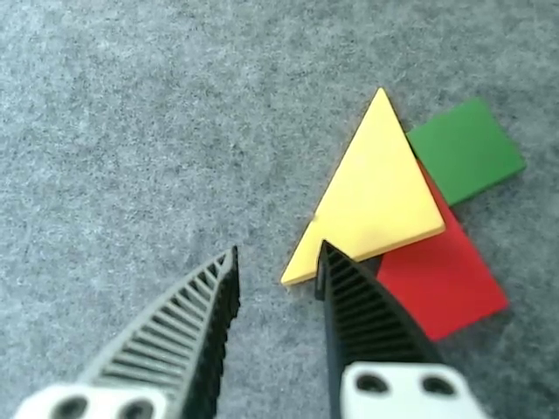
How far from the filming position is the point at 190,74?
0.653ft

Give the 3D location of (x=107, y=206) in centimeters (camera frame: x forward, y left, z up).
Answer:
(19.1, 8.2, 0.2)

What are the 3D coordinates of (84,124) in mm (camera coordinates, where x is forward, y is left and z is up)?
(203, 99, 44)

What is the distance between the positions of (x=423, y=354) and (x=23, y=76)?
0.781ft

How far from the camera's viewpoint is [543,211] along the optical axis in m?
0.161

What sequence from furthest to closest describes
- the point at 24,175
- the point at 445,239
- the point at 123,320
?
the point at 24,175, the point at 123,320, the point at 445,239

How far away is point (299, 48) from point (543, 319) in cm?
15.8

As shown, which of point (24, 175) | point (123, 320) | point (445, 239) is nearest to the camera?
point (445, 239)

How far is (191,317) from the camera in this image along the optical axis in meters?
0.095

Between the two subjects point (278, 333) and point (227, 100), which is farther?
point (227, 100)

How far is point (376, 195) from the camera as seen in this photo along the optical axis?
0.518 ft

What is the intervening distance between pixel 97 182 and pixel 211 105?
0.223 feet

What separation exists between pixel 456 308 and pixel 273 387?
0.259 feet

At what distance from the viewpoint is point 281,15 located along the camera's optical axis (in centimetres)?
19.8

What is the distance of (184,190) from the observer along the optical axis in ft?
0.614

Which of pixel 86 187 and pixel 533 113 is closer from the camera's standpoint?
pixel 533 113

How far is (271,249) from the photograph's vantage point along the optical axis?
0.175 meters

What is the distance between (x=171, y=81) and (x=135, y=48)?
0.096ft

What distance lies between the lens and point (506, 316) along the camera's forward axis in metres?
0.155

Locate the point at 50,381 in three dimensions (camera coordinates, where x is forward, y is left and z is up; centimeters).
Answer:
(17.7, 10.2, -7.7)

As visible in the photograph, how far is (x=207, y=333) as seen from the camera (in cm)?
9.1

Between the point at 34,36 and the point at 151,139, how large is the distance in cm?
9.9

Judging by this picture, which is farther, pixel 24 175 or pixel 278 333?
pixel 24 175
